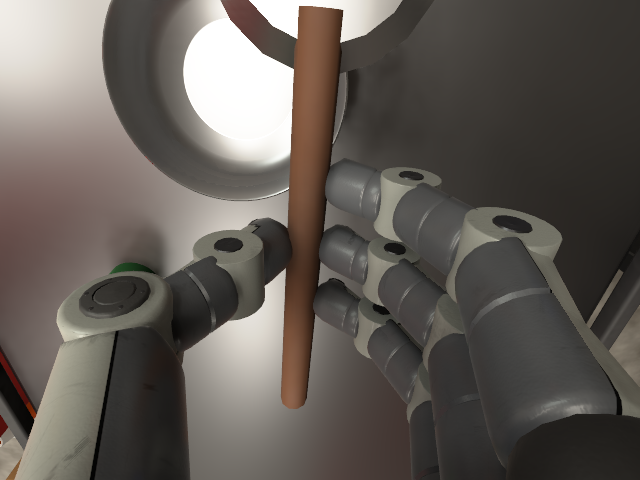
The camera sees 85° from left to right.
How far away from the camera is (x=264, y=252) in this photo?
135 millimetres

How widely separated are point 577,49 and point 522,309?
0.343 m

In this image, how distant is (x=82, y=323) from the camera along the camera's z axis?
0.089 m

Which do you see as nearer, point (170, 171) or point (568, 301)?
point (568, 301)

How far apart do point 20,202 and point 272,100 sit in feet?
0.955

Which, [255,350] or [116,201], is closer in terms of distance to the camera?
[116,201]

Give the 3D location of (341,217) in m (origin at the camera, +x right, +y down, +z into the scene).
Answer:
(0.023, -0.024, 0.373)

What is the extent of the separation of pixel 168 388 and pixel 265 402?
19.73 inches

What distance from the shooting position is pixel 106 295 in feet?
0.313

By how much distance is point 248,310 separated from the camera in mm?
132

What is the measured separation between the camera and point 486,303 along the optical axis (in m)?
0.069

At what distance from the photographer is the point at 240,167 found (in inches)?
12.81

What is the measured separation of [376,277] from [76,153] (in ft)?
1.129

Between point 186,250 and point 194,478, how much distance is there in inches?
19.78

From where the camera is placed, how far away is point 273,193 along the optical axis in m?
0.300

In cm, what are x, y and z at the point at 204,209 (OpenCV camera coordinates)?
(-12.3, -3.2, 36.8)

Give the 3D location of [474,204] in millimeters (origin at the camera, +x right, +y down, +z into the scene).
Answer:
(163, -37, 366)

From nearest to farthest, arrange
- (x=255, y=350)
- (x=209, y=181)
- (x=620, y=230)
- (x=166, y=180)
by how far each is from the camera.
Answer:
(x=209, y=181) < (x=166, y=180) < (x=620, y=230) < (x=255, y=350)

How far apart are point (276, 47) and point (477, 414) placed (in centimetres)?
12.3

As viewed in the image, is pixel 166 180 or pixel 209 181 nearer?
pixel 209 181

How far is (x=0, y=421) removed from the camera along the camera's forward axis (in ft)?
4.456

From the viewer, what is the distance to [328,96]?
119 millimetres

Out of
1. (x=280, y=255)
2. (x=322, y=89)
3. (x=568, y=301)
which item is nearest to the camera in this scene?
(x=568, y=301)
